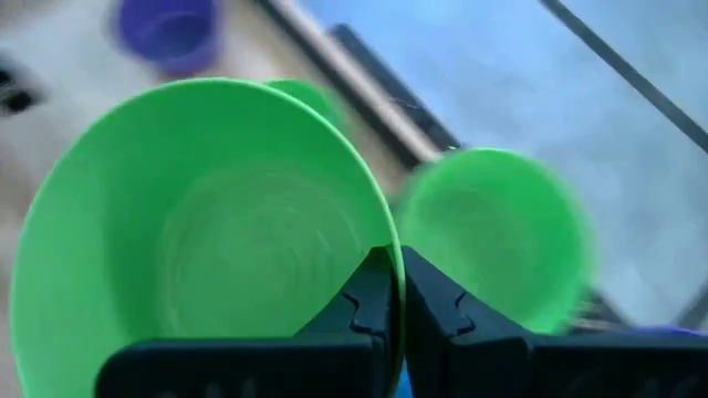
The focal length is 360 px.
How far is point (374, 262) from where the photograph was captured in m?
0.091

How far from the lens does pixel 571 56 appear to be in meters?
1.462

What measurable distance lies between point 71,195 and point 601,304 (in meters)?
0.446

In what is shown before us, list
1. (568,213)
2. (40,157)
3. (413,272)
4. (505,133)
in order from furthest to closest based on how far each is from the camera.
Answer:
1. (505,133)
2. (40,157)
3. (568,213)
4. (413,272)

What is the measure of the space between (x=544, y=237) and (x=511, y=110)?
130.8cm

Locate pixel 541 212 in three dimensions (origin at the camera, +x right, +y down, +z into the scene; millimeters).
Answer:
(114, 8, 225)

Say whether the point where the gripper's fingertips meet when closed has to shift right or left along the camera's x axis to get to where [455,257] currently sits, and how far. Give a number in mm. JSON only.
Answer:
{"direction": "right", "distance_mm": 53}

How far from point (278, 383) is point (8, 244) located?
0.487 meters

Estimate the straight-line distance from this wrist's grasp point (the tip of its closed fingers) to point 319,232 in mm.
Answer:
36

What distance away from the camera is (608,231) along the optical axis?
128.4 centimetres

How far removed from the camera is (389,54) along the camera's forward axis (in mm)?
1413

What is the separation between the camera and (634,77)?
145.5 cm

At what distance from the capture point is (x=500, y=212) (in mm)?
240

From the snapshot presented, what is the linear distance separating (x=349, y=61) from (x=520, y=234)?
0.311 metres

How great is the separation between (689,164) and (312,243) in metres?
1.788

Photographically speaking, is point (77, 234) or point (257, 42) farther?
point (257, 42)

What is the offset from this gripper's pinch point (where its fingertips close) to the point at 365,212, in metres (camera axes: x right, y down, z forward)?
(-0.009, -0.014, 0.009)

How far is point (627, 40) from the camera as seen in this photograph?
1.498 m

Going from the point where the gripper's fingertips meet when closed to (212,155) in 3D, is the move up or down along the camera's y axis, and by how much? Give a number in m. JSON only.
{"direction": "up", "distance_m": 0.035}

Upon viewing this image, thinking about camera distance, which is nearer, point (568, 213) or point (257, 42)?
point (568, 213)

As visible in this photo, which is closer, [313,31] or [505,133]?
[313,31]

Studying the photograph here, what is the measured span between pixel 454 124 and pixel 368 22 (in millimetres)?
544

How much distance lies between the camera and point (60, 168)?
109 millimetres

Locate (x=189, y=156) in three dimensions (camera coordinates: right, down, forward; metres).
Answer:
(-0.061, -0.016, 0.127)

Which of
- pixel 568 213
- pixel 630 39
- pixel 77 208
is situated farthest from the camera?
pixel 630 39

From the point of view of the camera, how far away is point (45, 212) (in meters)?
0.110

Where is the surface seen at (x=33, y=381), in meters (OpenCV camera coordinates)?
(-0.094, 0.052, 0.102)
